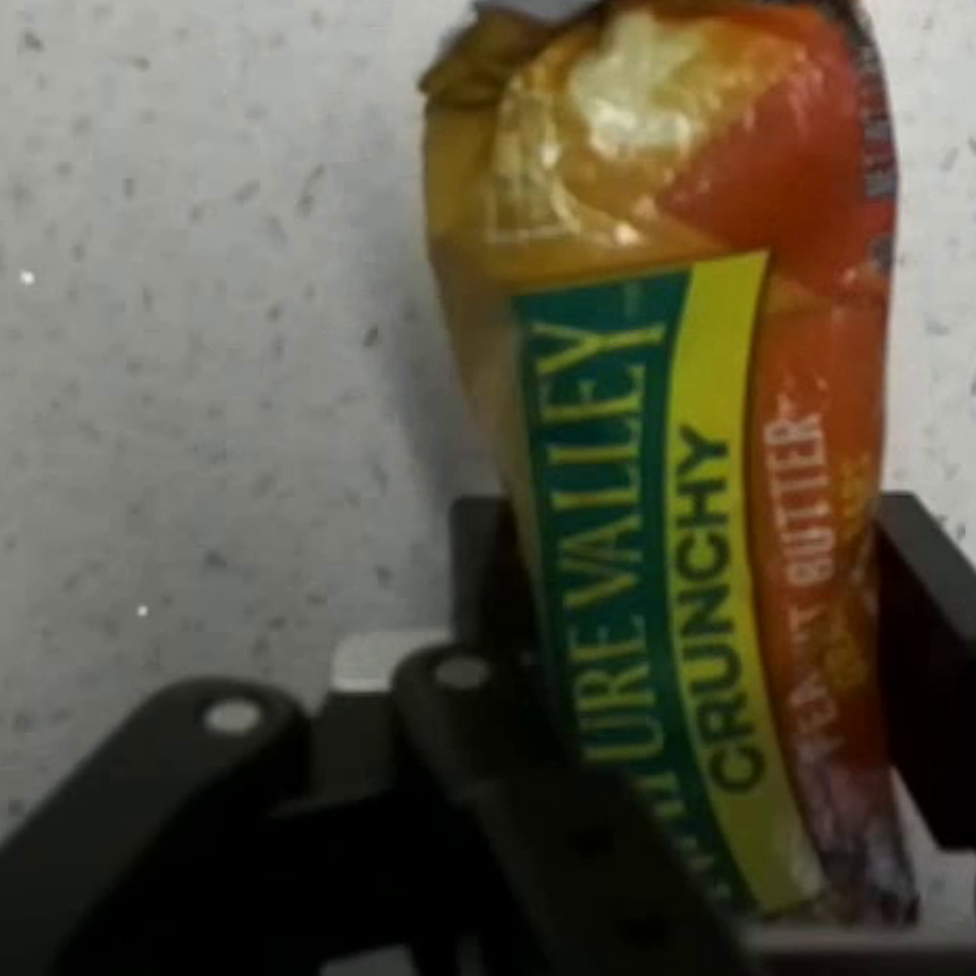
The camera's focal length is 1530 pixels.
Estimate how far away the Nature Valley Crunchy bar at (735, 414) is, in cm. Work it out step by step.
Physical size ≈ 3.8 cm
Opposite edges: (472, 416), (884, 414)
Apparent size = √((884 - 472)² + (416 - 414)²) = 412 px
Depth = focal length · physical size / apparent size = 1530 · 3.8 / 412 = 14.1 cm
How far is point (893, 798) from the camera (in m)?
0.150
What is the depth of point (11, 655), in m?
0.208
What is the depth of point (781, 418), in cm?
13.5
